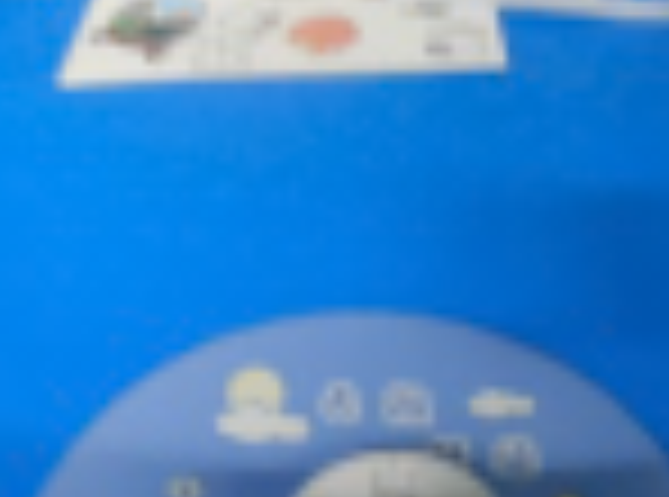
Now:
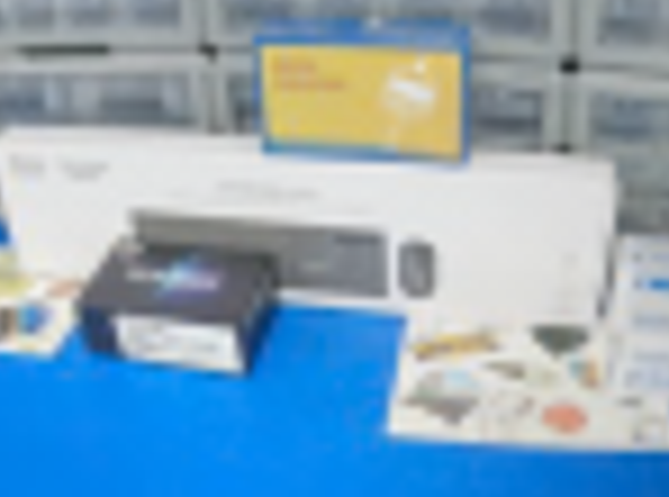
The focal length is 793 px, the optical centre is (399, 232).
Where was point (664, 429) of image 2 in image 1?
[480, 41]
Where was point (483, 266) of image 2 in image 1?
out of view
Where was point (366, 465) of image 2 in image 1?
[28, 131]
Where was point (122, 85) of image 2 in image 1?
out of view
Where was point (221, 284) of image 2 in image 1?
out of view
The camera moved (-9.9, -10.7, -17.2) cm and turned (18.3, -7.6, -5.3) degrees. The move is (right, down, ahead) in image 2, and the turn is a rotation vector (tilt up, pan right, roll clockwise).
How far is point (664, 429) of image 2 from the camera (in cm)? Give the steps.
In image 1: (480, 41)
Lens distortion: too large to triangulate
Estimated depth ≈ 53.1 cm
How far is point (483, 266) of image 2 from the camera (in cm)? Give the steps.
In image 1: out of view, so can't triangulate
Estimated depth ≈ 60.9 cm
